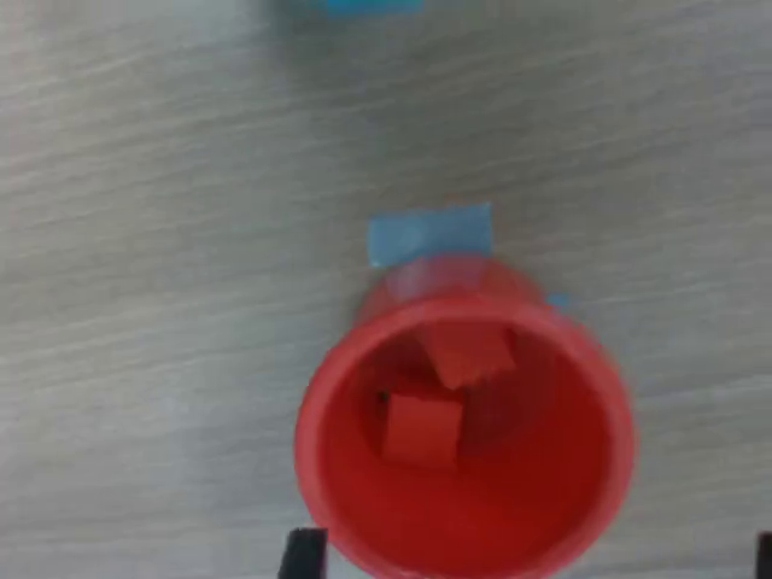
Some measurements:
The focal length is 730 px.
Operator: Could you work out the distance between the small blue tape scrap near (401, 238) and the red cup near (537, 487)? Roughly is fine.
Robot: 10 centimeters
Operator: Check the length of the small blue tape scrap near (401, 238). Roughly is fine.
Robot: 4 centimeters
